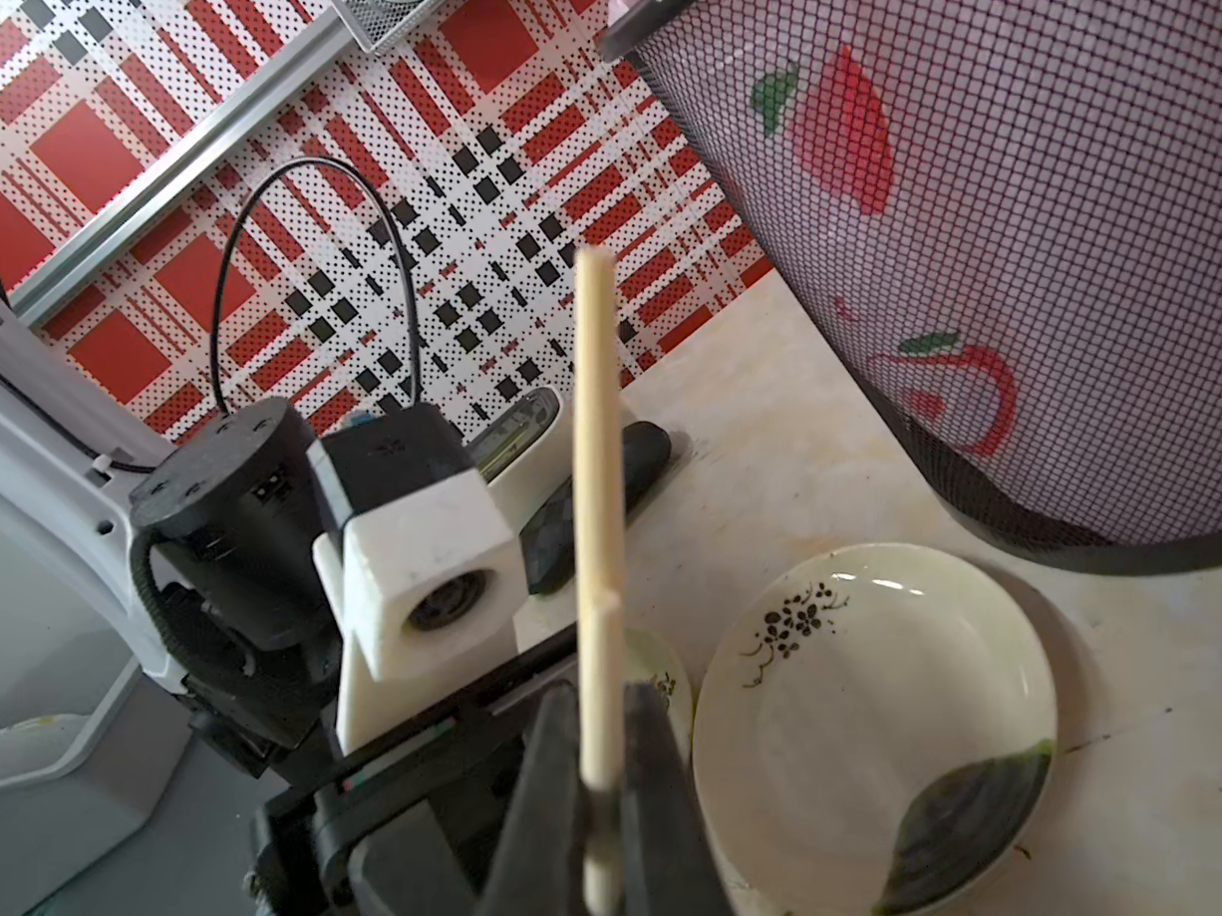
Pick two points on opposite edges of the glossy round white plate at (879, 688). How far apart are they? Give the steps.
Actual span ≈ 14.7 cm
Opposite edges: (695, 733), (1056, 733)
Apparent span = 1056 − 695 = 361 px
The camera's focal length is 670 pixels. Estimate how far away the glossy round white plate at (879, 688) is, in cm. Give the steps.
Distance from the camera = focal length × actual span / apparent span = 670 × 14.7 / 361 = 27.3 cm
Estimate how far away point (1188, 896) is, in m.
0.193
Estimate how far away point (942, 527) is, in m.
0.337
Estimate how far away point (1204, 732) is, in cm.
21.7
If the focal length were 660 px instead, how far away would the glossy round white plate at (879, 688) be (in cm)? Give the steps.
Distance from the camera = focal length × actual span / apparent span = 660 × 14.7 / 361 = 26.9 cm
